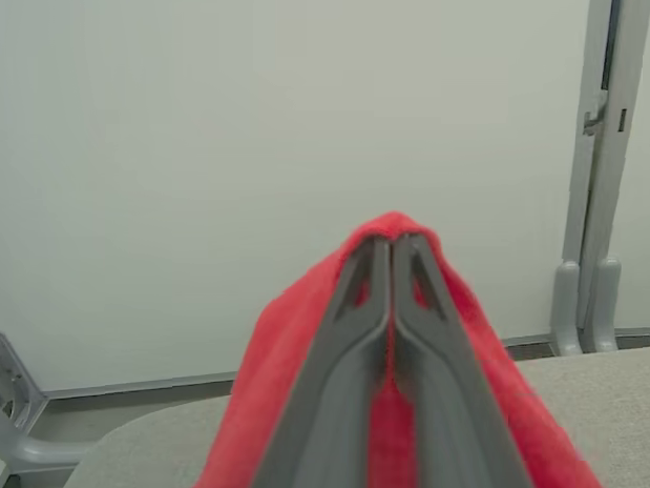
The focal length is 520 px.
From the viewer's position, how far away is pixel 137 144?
0.734m

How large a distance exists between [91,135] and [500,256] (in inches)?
25.41

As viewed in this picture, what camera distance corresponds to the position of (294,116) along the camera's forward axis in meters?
0.710

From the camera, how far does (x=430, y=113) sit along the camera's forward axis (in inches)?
27.80

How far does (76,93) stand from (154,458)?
1.572ft

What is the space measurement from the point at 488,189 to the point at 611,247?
24.6 centimetres

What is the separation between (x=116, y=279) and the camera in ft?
2.820

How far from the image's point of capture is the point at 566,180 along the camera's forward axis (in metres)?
0.758

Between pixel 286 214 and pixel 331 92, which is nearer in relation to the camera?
pixel 331 92

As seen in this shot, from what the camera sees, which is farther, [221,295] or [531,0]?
[221,295]

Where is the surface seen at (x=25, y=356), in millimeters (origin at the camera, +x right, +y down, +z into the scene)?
(-531, 199, 962)

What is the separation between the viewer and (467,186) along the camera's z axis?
766 millimetres

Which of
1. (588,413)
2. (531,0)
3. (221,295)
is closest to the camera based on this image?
(588,413)

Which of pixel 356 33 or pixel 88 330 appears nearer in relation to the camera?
pixel 356 33

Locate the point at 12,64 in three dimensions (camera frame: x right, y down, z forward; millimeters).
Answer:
(-402, -231, 675)

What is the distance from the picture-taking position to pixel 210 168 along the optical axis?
0.754m

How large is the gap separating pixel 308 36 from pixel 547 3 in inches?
12.47

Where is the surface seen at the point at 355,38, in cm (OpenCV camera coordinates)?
(4.0, -26.9, 65.6)

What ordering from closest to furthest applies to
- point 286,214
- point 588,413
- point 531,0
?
point 588,413
point 531,0
point 286,214

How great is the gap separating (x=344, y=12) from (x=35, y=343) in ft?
2.529

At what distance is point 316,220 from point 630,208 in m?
0.505

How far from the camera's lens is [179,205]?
2.574ft

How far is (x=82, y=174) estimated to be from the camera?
75.9 cm
